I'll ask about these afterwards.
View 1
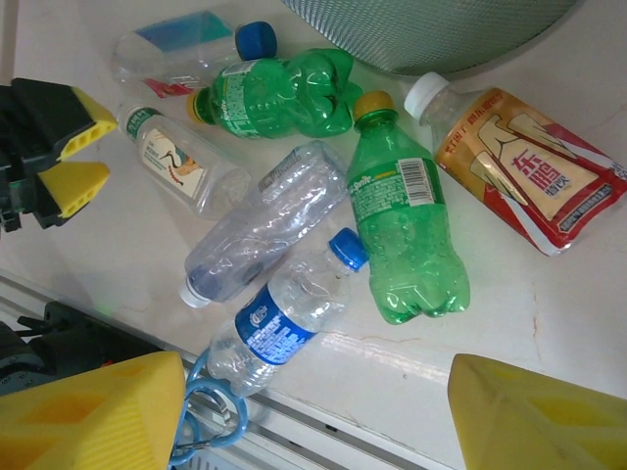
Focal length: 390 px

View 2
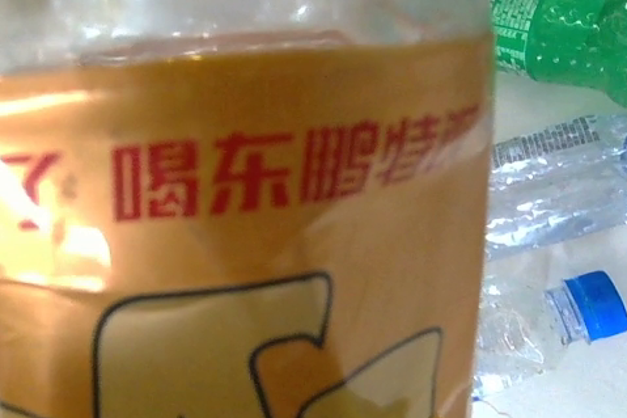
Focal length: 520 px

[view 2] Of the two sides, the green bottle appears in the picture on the right.
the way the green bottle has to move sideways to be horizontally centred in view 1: left.
